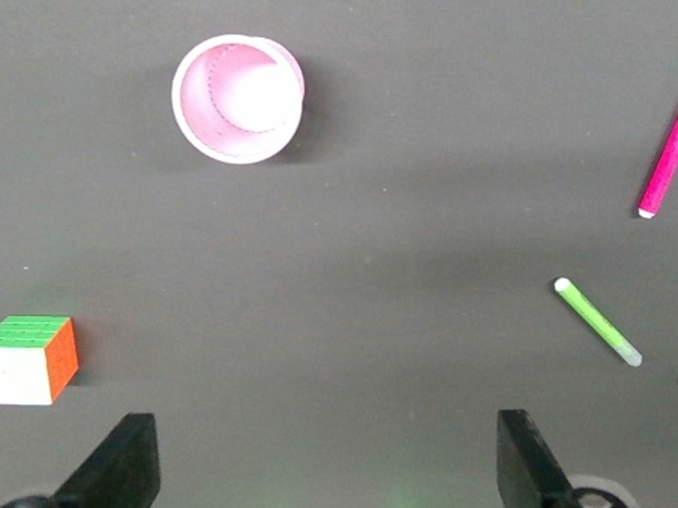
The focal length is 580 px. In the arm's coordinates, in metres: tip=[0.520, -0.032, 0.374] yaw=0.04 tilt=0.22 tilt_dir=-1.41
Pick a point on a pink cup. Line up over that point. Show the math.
Pink cup: at (239, 84)
Spot straight below the gripper: (342, 169)
Gap right in the image ≈ -0.086 m
Gap up in the image ≈ 0.077 m
Image right, in the arm's axes = (cos(yaw), sin(yaw)) = (cos(0.04), sin(0.04)) = (0.999, 0.040)
Image up, in the arm's axes = (-sin(yaw), cos(yaw)) = (-0.040, 0.999)
Move = gap right × image right + gap up × image up = -0.086 × (0.999, 0.040) + 0.077 × (-0.040, 0.999) = (-0.089, 0.073) m
Target = tip + move = (0.520, -0.032) + (-0.089, 0.073) = (0.431, 0.041) m
Distance to move = √((-0.089)² + 0.073²) = 0.115 m
Lined up to begin with (within 0.02 m)? 0.115 ≥ 0.02, so no
